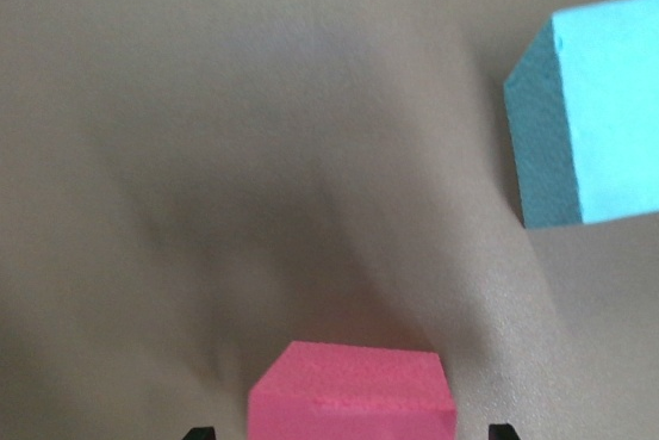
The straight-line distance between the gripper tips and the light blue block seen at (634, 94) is 13.8 centimeters.
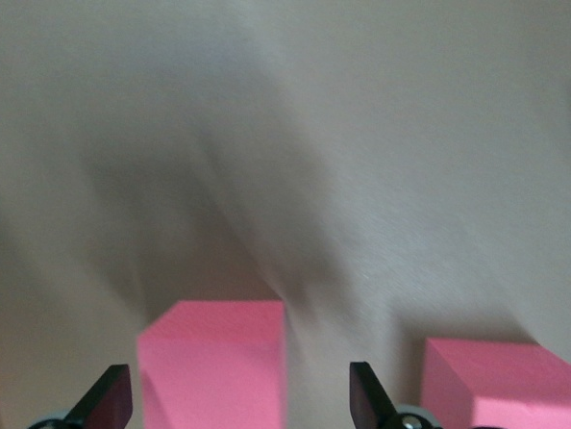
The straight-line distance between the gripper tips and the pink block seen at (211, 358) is 2.1 centimeters.
